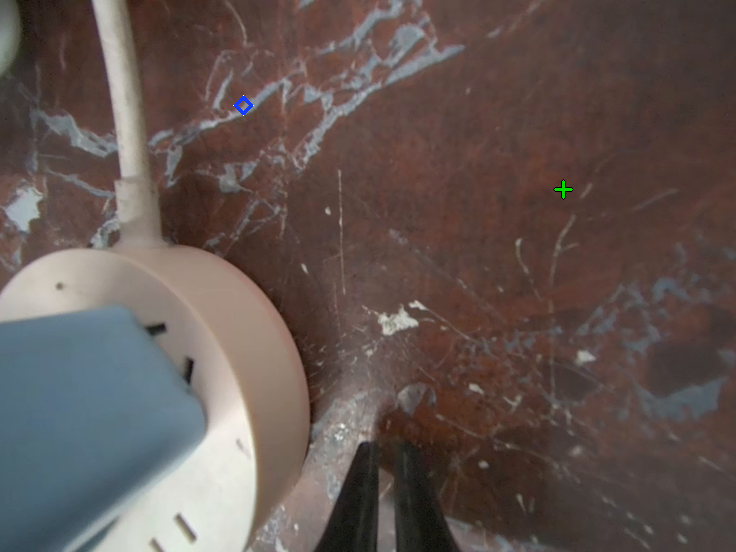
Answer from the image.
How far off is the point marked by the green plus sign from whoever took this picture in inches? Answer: 3.1 in
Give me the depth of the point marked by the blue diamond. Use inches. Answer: 4.0 in
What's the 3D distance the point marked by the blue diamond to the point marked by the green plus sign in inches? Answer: 3.9 in
